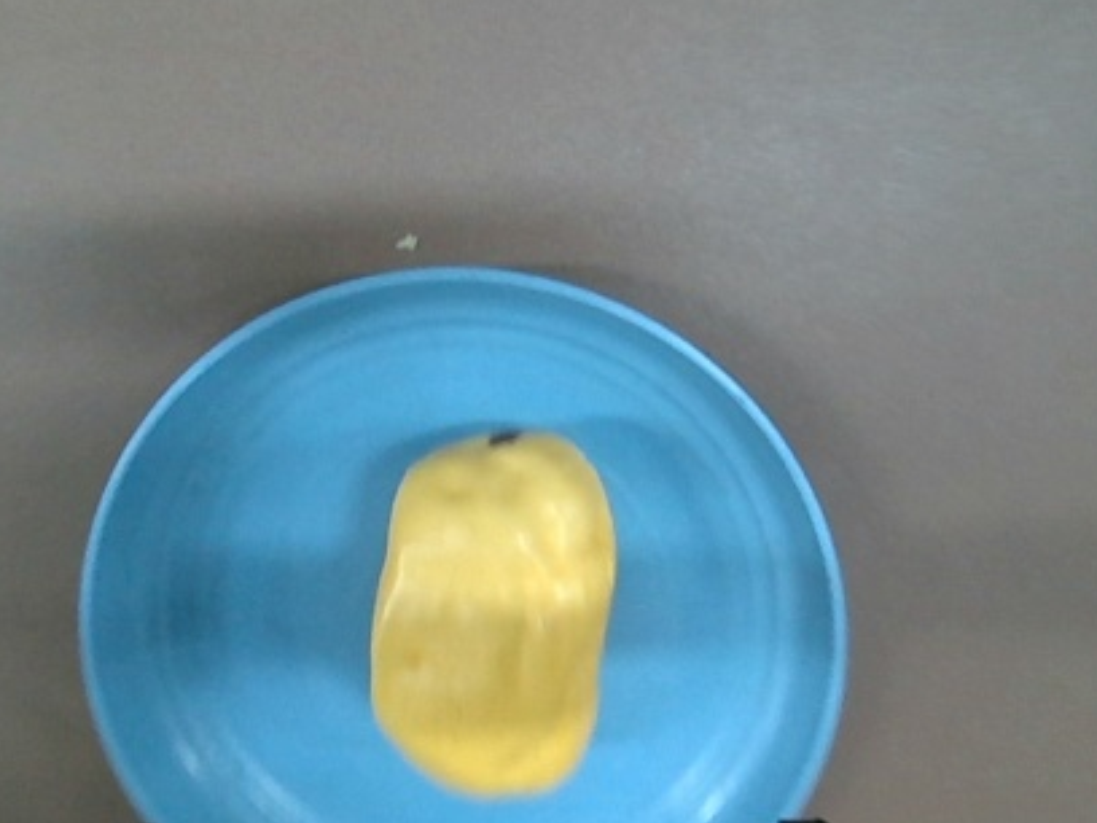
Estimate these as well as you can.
(1) From this photo, how wide is the potato located at x=493, y=614? Measure in millimetres.
Solution: Approx. 54 mm
(2) Compare the depth of the potato located at x=493, y=614 and the plate located at x=211, y=703; which is closer to the camera?
Solution: The potato
(3) What size is the potato located at x=493, y=614 along its longest edge? Measure in millimetres.
Solution: Approx. 87 mm
(4) Report the point-to-point distance between the plate located at x=211, y=703 and the potato located at x=493, y=614. Measure in millimetres.
Solution: Approx. 101 mm
